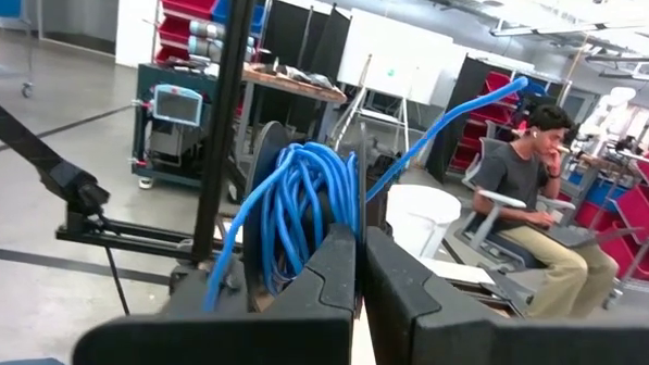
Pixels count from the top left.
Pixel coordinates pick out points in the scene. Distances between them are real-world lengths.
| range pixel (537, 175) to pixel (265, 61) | 9.0 ft. |
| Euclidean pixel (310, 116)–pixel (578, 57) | 14.6 ft. |
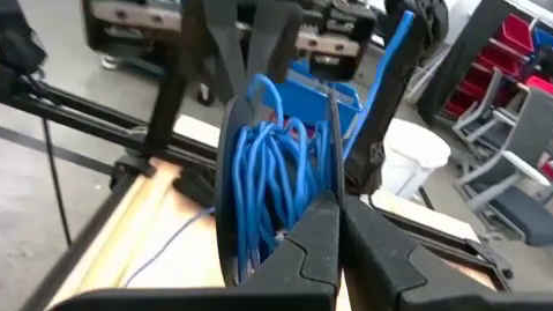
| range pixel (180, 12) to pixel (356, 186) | 1.7 ft. |
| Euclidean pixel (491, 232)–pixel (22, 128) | 7.6 ft. |
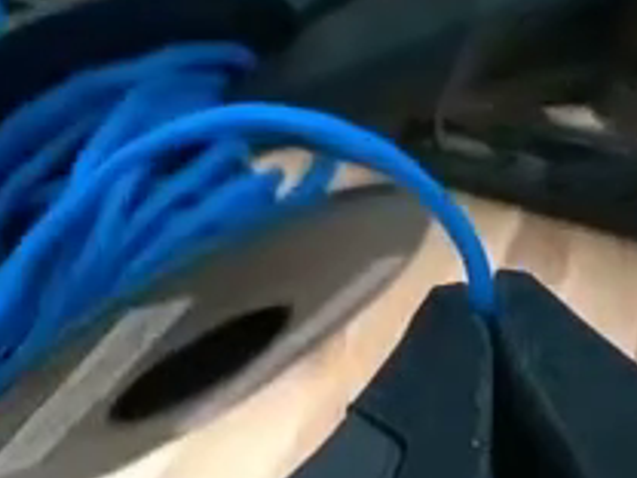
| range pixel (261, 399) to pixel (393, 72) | 1.1 ft. |
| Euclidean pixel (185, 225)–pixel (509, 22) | 0.2 ft. |
